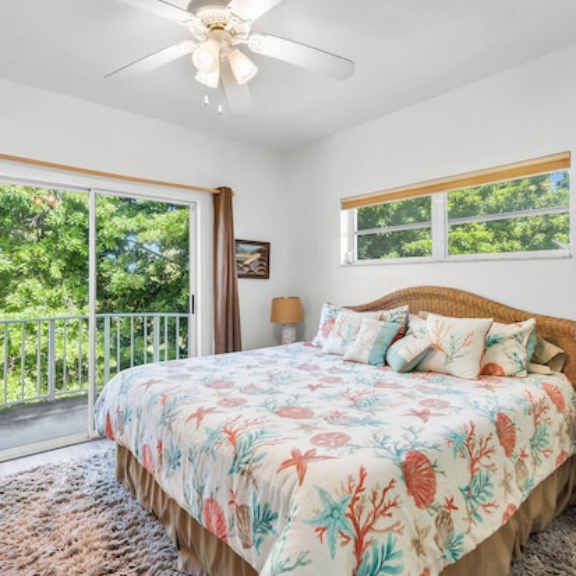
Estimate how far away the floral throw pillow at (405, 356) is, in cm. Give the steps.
Edge pixels: (386, 352), (429, 351)
Real size: about 25.2 cm
Apparent size = sqrt((429 - 386)^2 + (352 - 351)^2) = 43 px
Focal length: about 420 px
Depth = focal length * real size / apparent size = 420 * 25.2 / 43 = 246.1 cm
